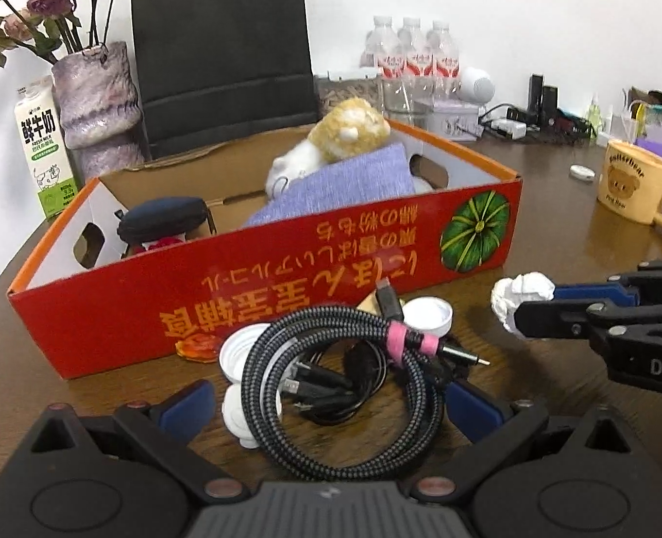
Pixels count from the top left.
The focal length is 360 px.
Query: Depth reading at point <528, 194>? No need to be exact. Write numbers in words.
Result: Three hundred seventy-four millimetres.
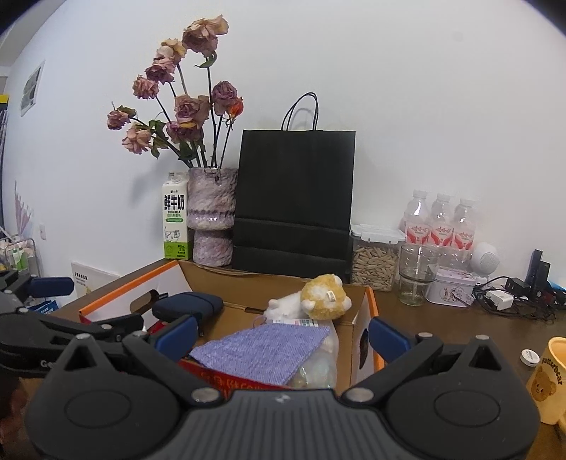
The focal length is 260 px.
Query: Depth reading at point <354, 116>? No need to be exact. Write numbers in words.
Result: Five hundred sixty-one millimetres.
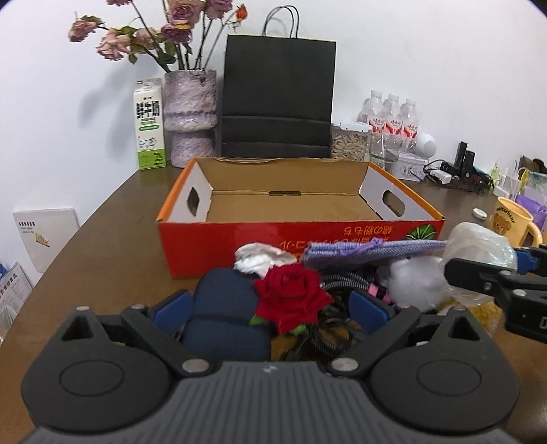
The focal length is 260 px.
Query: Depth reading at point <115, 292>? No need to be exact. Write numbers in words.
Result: Two hundred thirty-seven millimetres.
